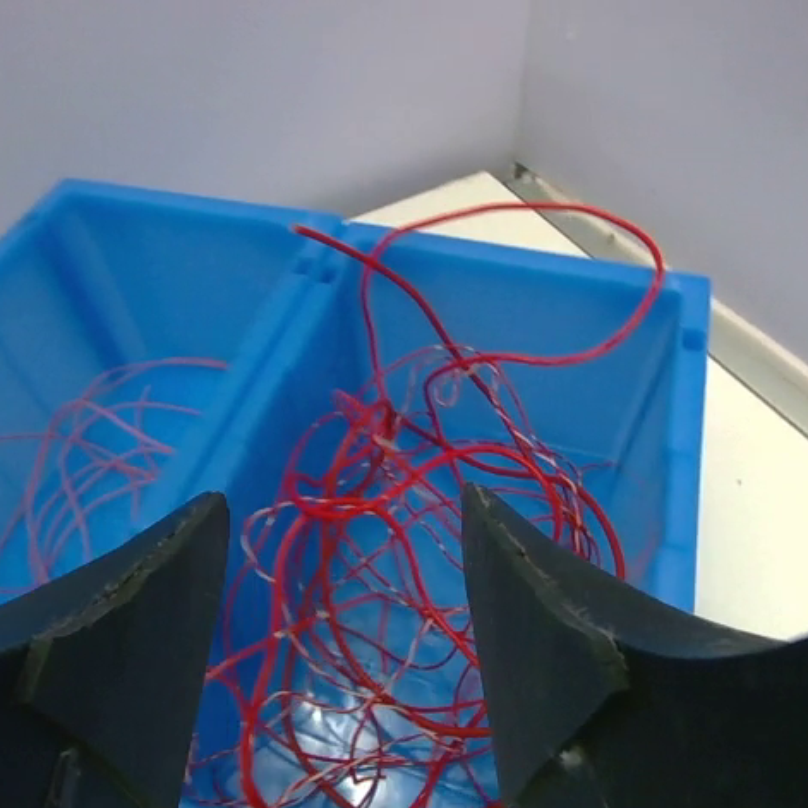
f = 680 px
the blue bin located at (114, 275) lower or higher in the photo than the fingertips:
higher
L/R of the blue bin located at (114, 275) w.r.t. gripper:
left
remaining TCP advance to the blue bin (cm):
20.7
